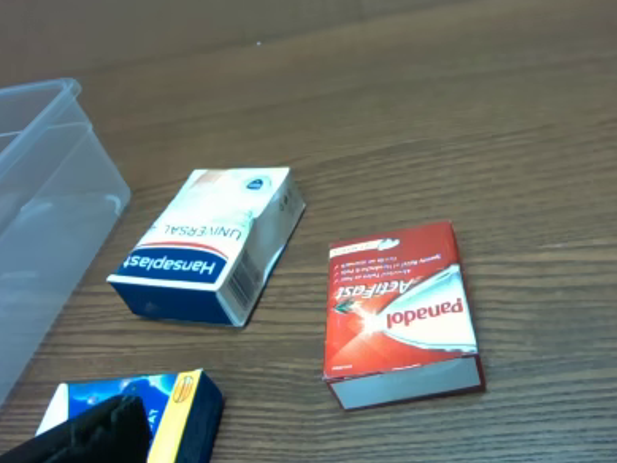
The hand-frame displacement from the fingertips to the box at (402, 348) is 0.7 cm right, 7.1 cm down and 11.8 cm forward.
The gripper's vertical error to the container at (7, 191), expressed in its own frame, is 2.9 cm down.
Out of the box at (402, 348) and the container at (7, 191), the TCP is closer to the box.
